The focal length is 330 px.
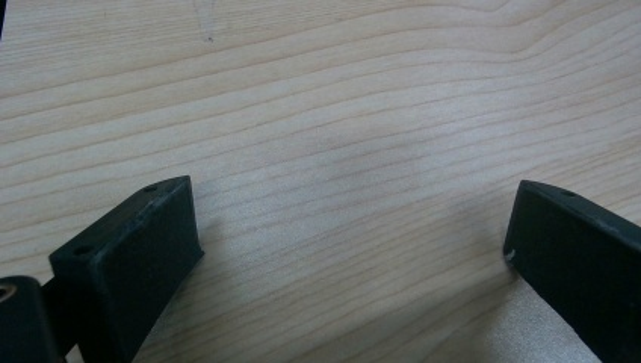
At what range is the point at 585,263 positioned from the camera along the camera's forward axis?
6.6 cm

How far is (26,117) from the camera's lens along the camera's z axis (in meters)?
0.115

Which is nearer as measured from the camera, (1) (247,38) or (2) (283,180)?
(2) (283,180)

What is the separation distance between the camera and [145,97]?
0.120m

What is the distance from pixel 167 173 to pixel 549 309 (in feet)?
0.398

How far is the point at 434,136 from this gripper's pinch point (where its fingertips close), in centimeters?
3.8

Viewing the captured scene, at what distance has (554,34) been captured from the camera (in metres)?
0.136

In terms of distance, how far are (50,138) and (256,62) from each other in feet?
0.250

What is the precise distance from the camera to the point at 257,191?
10.5 centimetres

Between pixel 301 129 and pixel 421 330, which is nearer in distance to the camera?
pixel 421 330

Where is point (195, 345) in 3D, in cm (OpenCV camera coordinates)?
(-3.3, 4.3, 8.6)

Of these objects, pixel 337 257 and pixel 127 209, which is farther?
pixel 337 257

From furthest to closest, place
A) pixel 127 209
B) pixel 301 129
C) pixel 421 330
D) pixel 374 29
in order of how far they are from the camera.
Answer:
pixel 374 29 → pixel 301 129 → pixel 421 330 → pixel 127 209

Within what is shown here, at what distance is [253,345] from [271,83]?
88 millimetres

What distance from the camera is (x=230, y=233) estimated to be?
99 mm

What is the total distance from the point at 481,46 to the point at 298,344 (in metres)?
0.129

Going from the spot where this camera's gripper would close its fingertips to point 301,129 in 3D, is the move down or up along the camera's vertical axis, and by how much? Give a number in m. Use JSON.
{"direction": "up", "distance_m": 0.026}

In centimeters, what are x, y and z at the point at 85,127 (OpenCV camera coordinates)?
(-8.2, -1.9, 11.4)

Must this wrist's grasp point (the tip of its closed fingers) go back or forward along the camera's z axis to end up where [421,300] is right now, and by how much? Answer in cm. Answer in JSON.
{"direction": "back", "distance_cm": 2.2}

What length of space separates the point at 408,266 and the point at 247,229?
49 mm

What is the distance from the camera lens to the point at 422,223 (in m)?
0.101

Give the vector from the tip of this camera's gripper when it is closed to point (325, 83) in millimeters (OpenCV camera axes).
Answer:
(-8, -44, 10)

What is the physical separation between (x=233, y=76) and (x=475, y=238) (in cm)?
10.1

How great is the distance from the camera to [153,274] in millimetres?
68

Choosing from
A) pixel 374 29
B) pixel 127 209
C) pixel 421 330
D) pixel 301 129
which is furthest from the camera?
pixel 374 29

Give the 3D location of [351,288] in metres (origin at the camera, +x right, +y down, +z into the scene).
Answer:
(0.009, 0.030, 0.093)

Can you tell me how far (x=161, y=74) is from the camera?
0.408ft
